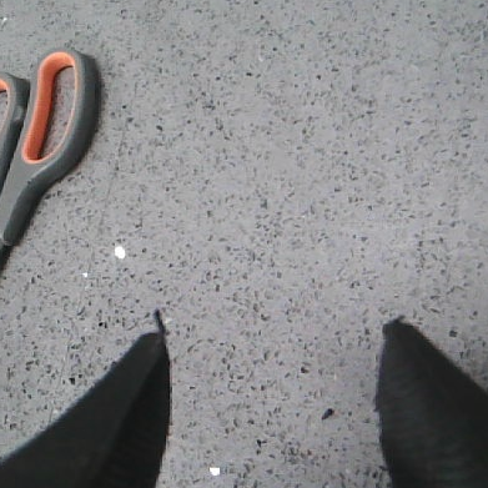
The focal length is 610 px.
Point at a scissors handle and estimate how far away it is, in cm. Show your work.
Location: (34, 170)
Edge pixels: (31, 214), (78, 52)
Apparent size = sqrt((78 - 31)^2 + (214 - 52)^2) = 169 px
True size: about 8.6 cm
Depth = focal length * true size / apparent size = 610 * 8.6 / 169 = 31.0 cm
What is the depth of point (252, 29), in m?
0.305
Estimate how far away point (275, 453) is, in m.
0.220
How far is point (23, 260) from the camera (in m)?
0.283
